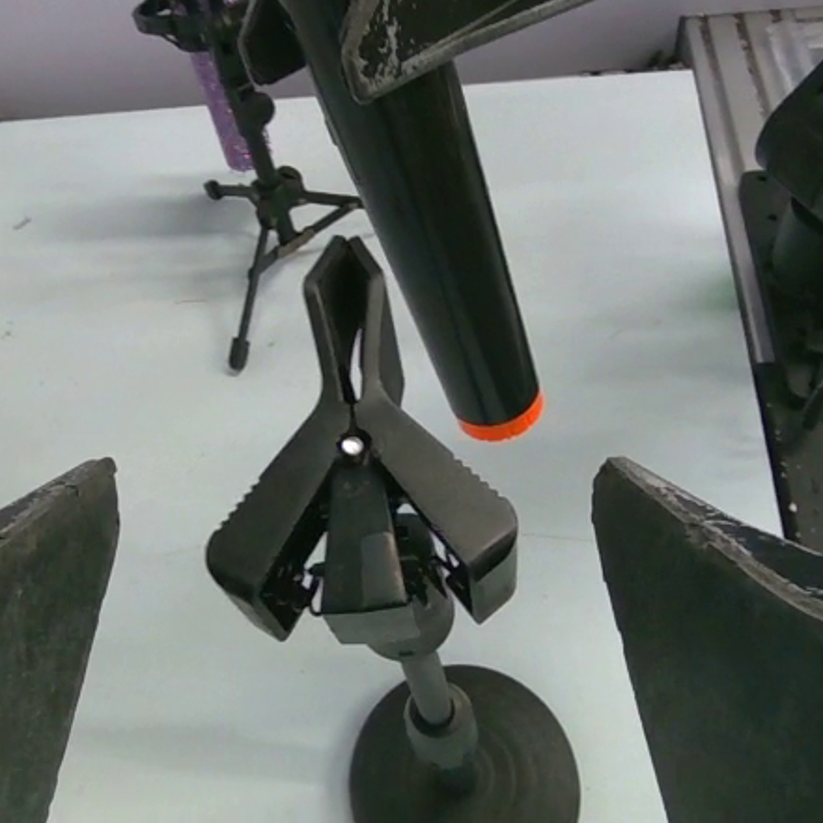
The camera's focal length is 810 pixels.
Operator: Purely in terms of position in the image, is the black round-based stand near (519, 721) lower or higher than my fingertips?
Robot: Lower
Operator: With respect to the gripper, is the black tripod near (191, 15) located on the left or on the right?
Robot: Left
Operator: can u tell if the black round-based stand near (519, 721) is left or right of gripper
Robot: Right
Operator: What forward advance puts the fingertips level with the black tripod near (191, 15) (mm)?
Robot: Approximately 420 mm
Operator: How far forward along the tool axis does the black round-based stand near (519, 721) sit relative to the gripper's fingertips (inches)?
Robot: Approximately 1.7 in
